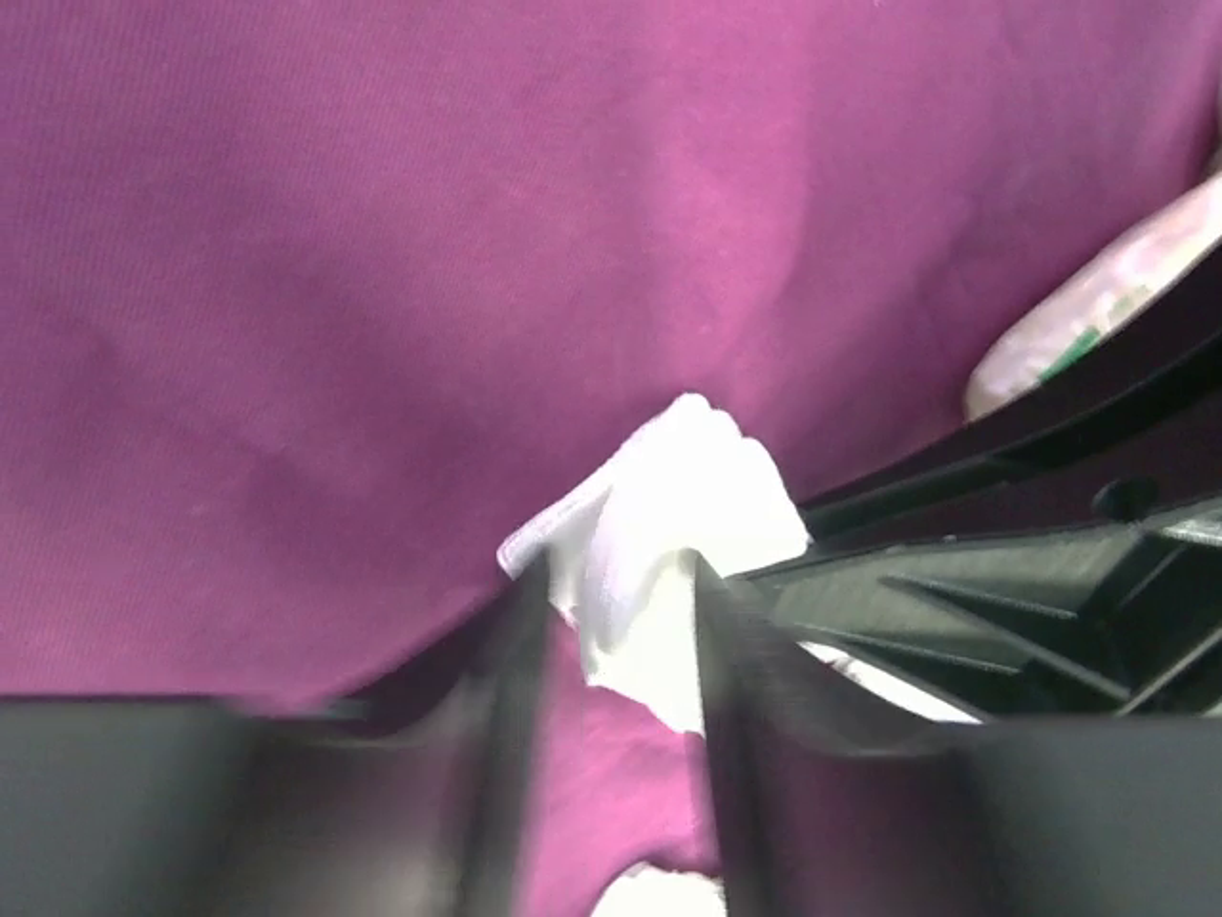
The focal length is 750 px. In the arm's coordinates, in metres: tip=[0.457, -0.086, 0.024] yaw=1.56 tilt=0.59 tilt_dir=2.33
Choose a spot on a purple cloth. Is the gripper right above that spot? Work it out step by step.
Purple cloth: pixel (358, 268)
Where the gripper would land: (618, 566)
Error right in the image ≈ -0.041 m
Error up in the image ≈ 0.062 m
Image right, in the arm's axes = (cos(yaw), sin(yaw)) = (cos(1.56), sin(1.56)) = (0.011, 1.000)
Image up, in the arm's axes = (-sin(yaw), cos(yaw)) = (-1.000, 0.011)
Move = error right × image right + error up × image up = -0.041 × (0.011, 1.000) + 0.062 × (-1.000, 0.011) = (-0.062, -0.040) m
Goal = tip + move = (0.457, -0.086) + (-0.062, -0.040) = (0.395, -0.126) m
Length of the move = √((-0.062)² + (-0.040)²) = 0.074 m
Lined up (within 0.02 m)? 0.074 ≥ 0.02, so no
